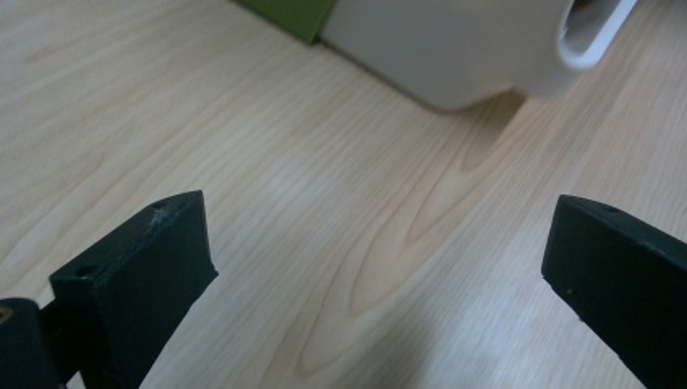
So how far away from us is the spot at pixel (347, 313) in this picture? Round it. Answer in a sentence. -> The spot at pixel (347, 313) lies at roughly 0.14 meters from the camera.
Compute the depth of the spot at pixel (482, 75) in camera coordinates. Round it. Answer in a sentence. -> The distance between the lens and the spot at pixel (482, 75) is 0.16 meters.
Taking 0.29 meters as the threshold, is the spot at pixel (216, 359) beyond it from the camera? -> no
Please give distance of the spot at pixel (363, 52) from the spot at pixel (482, 75). Round it. Answer in a sentence. -> The straight-line distance between the spot at pixel (363, 52) and the spot at pixel (482, 75) is 0.07 meters.
The spot at pixel (266, 81) vs the spot at pixel (422, 211), which is nearer the lens? Answer in a sentence. -> Checking the spot at pixel (266, 81) against the spot at pixel (422, 211), the one with less depth is the spot at pixel (422, 211).
distance camera the spot at pixel (363, 52)
Round it. Answer in a sentence. -> As far as I can tell, the spot at pixel (363, 52) is 0.20 meters from the camera.
Estimate the camera's range to the spot at pixel (383, 281). Round it. Answer in a sentence. -> From the lens, the spot at pixel (383, 281) is about 0.14 meters away.
Please estimate how far the spot at pixel (266, 81) lies from the spot at pixel (216, 359). Round it. Answer in a sentence. -> The spot at pixel (216, 359) lies at a distance from the spot at pixel (266, 81) of about 0.14 meters.
